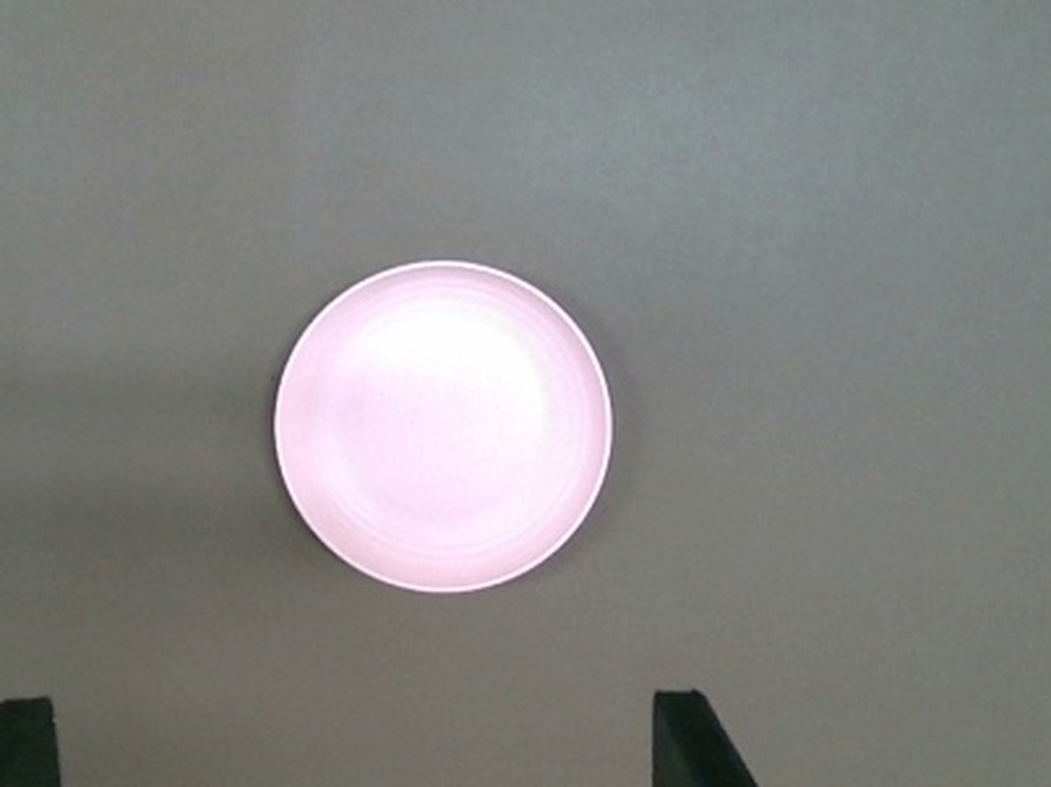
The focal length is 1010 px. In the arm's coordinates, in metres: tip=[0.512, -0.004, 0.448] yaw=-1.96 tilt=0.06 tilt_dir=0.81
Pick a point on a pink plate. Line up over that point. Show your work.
Pink plate: pixel (444, 394)
Going straight down, the gripper lands at: (441, 379)
Gap right in the picture ≈ 0.002 m
Gap up in the picture ≈ -0.009 m
Picture right, in the arm's axes = (cos(yaw), sin(yaw)) = (cos(-1.96), sin(-1.96)) = (-0.379, -0.925)
Picture up, in the arm's axes = (-sin(yaw), cos(yaw)) = (0.925, -0.379)
Move = gap right · picture right + gap up · picture up = 0.002 · (-0.379, -0.925) + (-0.009) · (0.925, -0.379) = (-0.009, 0.002) m
Goal = tip + move = (0.512, -0.004) + (-0.009, 0.002) = (0.503, -0.002) m
Distance to move = √((-0.009)² + 0.002²) = 0.009 m
Lined up already (within 0.02 m)? 0.009 < 0.02, so yes
